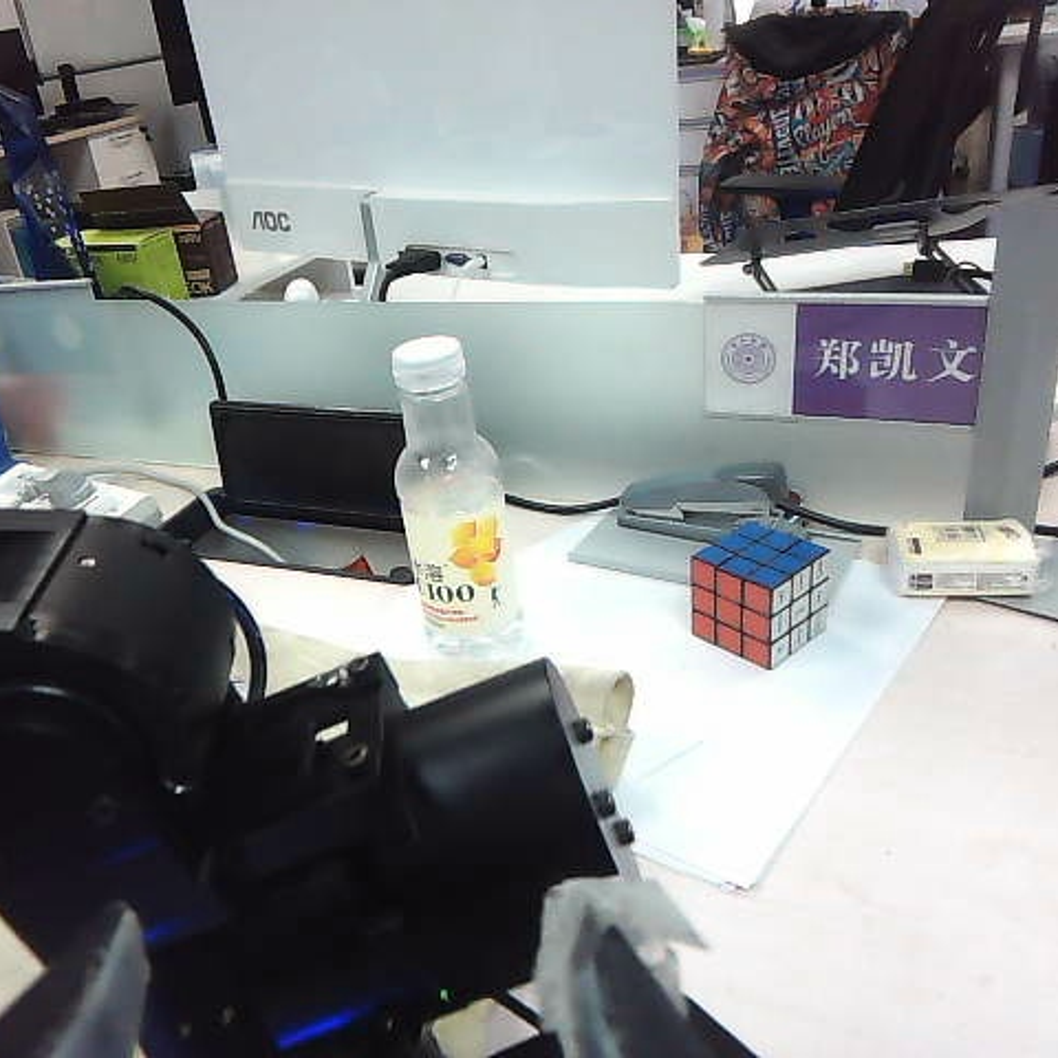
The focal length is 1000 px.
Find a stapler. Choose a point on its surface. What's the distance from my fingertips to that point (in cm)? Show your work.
Where the fingertips would meet: pixel (357, 916), depth ≈ 9.6 cm
Stapler: pixel (686, 505), depth ≈ 72.6 cm
Forward = object depth − fingertip depth = 72.6 − 9.6 = 63.0 cm
Right of the fingertips ≈ 17.9 cm
Down from the fingertips ≈ -5.2 cm
Distance = √(forward² + right² + down²) = √(63.0² + 17.9² + (-5.2)²) = 65.7 cm
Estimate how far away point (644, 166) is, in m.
0.807
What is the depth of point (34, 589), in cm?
17.4
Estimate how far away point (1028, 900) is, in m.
0.436
